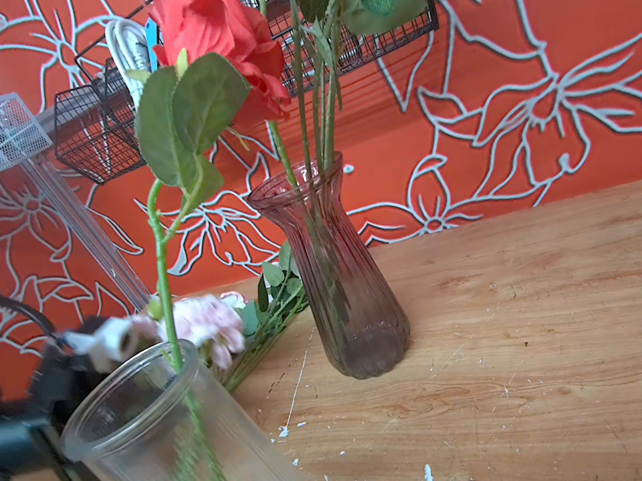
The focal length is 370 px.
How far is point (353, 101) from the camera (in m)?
0.576
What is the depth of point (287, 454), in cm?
37.9
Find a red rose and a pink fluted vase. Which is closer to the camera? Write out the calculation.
Red rose: at (200, 14), depth ≈ 18.4 cm
Pink fluted vase: at (361, 321), depth ≈ 39.1 cm
Depths: 18.4 < 39.1
Answer: red rose
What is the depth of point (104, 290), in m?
0.867
